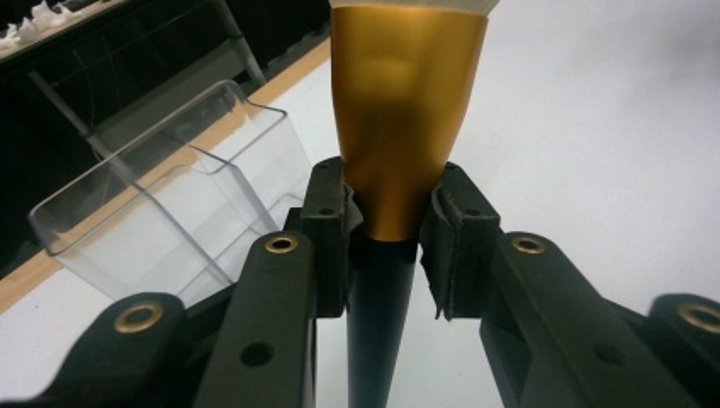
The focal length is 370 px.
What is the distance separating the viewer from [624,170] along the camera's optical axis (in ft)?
0.73

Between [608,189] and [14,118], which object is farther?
[14,118]

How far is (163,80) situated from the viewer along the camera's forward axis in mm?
1573

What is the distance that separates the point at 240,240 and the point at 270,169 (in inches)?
1.74

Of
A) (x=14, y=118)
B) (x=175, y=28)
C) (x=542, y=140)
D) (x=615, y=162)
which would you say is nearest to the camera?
(x=615, y=162)

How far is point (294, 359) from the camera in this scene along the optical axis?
0.05 meters

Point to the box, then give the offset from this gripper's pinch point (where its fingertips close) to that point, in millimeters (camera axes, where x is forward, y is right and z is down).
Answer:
(168,211), offset (67, -96, 8)

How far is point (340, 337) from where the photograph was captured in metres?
0.20

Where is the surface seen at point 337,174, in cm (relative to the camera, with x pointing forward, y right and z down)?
(10.1, -0.6, -0.8)

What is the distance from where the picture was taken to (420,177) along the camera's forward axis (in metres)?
0.09

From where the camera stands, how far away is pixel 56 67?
1.30m

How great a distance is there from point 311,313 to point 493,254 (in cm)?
4.0

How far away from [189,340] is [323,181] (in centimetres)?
4.8

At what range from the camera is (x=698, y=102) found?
9.56 inches

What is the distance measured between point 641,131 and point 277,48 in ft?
7.27

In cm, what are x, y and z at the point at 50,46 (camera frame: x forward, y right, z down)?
(83.6, -70.8, -35.9)

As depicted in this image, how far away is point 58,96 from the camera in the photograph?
1.27 meters

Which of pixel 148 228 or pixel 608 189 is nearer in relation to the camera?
pixel 148 228

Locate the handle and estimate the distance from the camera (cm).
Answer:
(384, 281), 10.1 cm
